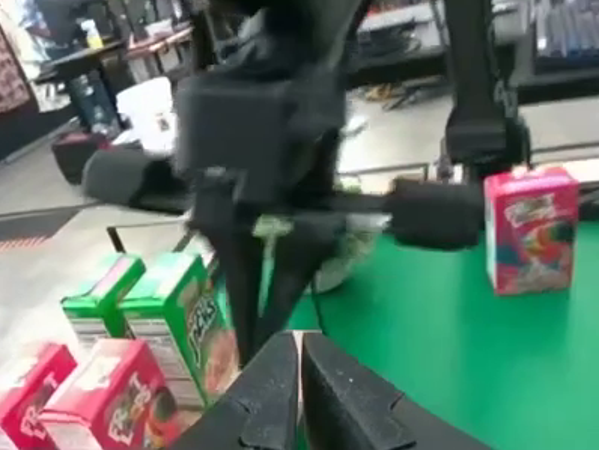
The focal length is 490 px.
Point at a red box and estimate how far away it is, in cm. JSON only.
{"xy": [107, 414], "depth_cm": 29.1}
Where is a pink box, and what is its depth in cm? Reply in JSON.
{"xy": [529, 196], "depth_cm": 45.0}
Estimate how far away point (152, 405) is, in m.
0.333
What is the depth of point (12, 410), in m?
0.311
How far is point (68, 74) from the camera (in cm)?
387.8
